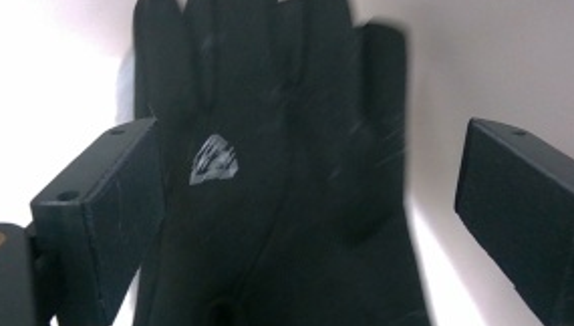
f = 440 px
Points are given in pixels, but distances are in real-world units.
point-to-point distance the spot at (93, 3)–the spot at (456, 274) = 8.6 inches
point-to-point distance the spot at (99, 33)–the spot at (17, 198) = 3.6 inches
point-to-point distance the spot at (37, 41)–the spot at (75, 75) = 1.1 inches
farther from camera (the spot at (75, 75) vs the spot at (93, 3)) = the spot at (75, 75)
